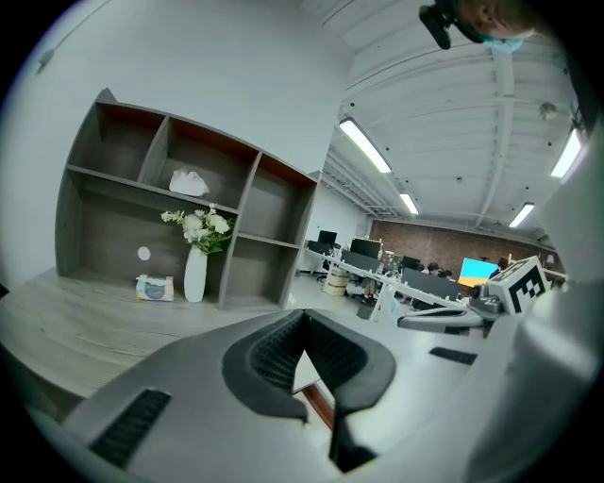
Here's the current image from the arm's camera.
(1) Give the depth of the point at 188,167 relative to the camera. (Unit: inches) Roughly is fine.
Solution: approx. 15 inches
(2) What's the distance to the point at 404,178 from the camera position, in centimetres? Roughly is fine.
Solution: approx. 272 centimetres
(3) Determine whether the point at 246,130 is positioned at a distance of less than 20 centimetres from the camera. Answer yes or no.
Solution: no
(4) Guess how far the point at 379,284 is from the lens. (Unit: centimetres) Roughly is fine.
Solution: approx. 280 centimetres
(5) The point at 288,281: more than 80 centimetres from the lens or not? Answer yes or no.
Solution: no
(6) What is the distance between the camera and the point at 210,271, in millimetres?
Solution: approx. 478 millimetres
